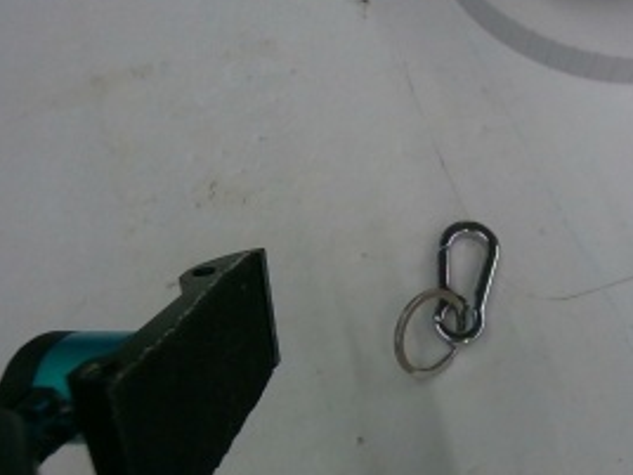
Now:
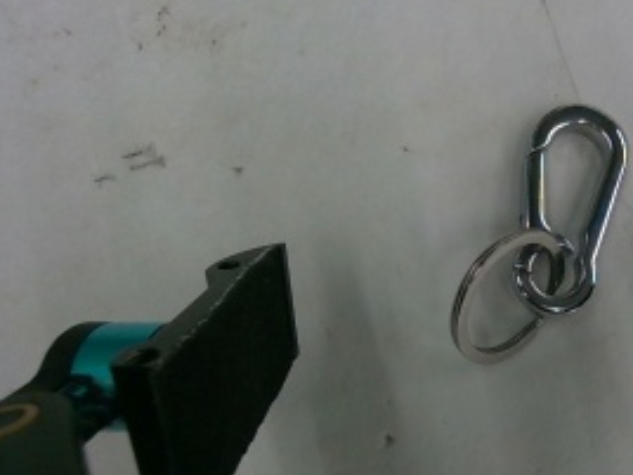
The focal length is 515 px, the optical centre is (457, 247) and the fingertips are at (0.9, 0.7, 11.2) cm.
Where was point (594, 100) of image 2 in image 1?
[477, 218]
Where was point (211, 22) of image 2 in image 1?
[242, 189]
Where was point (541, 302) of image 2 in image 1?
[453, 336]
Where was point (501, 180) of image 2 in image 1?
[424, 269]
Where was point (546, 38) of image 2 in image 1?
[447, 185]
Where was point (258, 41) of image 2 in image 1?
[271, 197]
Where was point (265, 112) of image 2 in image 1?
[276, 238]
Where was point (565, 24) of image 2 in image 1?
[457, 176]
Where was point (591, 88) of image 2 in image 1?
[475, 211]
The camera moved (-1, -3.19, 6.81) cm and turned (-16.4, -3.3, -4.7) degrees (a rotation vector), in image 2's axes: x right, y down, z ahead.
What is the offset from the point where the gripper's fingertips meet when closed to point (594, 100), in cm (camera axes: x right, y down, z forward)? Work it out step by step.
Match in image 1: (477, 218)
Lens distortion: small
With the camera's turn undone = (477, 218) rotated by (16.4, 3.3, 4.7) degrees = (518, 66)
Parallax in x = 518 - 594 = -76 px
Pixels from centre = 518 - 457 = 61 px
Depth = (focal length × move right - pixels from centre × move ahead) / parallax = (515 × (-1) - 61 × 6.81) / (-76) = (-515 - 415.41) / (-76) = -930.41 / (-76) = 12.2 cm
Right of the camera = (x - centre x) × depth / focal length = (594 - 457) × 12.2 / 515 = 3.2 cm
Down from the camera = (y - centre y) × depth / focal length = (100 - 247) × 12.2 / 515 = -3.5 cm
From the fingertips = (right, down, depth) - fingertips = (3.2, -3.5, 12.2) - (0.9, 0.7, 11.2) = (2.3, -4.2, 1.0) cm
Between the fingers? no
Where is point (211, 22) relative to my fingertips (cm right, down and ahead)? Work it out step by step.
Match in image 1: (242, 189)
Lens distortion: small
With the camera's turn undone = (242, 189) rotated by (16.4, 3.3, 4.7) degrees = (272, 16)
Parallax in x = 272 - 211 = 61 px
Pixels from centre = 272 - 457 = -185 px
Depth = (focal length × move right - pixels from centre × move ahead) / parallax = (515 × (-1) - (-185) × 6.81) / 61 = (-515 - (-1259.85)) / 61 = 744.85 / 61 = 12.2 cm
Right of the camera = (x - centre x) × depth / focal length = (211 - 457) × 12.2 / 515 = -5.8 cm
Down from the camera = (y - centre y) × depth / focal length = (22 - 247) × 12.2 / 515 = -5.3 cm
From the fingertips = (right, down, depth) - fingertips = (-5.8, -5.3, 12.2) - (0.9, 0.7, 11.2) = (-6.7, -6.0, 1.0) cm
Between the fingers? no
